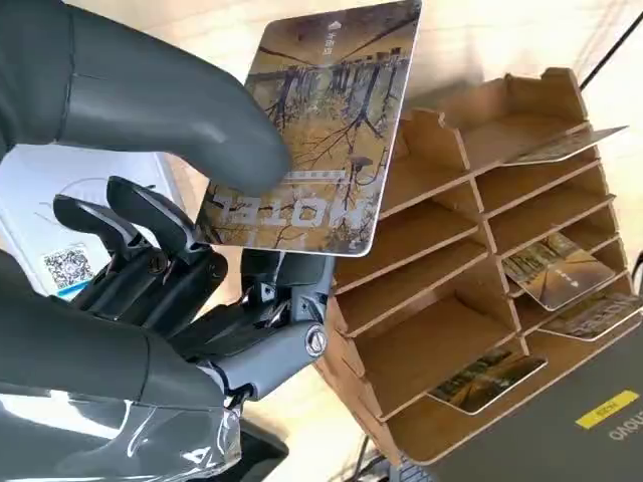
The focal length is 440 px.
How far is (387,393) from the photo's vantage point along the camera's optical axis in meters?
0.28

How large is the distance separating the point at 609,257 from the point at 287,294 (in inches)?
11.20

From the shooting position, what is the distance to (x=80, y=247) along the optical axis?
249 mm

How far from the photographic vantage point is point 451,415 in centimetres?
28.4

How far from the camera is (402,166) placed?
305 millimetres

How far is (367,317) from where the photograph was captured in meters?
0.26

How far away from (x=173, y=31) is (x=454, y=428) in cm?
29.1

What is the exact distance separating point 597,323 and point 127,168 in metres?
0.31

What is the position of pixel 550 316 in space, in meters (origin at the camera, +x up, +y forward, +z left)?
(-0.052, 0.310, -0.156)

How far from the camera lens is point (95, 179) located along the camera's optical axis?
245mm

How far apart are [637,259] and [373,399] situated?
1.915ft

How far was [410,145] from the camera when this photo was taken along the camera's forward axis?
1.037 feet

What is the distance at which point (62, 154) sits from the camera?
22.9 cm

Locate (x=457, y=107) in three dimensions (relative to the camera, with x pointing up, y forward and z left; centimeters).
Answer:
(10.3, 34.7, -10.5)

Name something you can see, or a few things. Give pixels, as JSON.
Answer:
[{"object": "sensor", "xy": [33, 193]}]
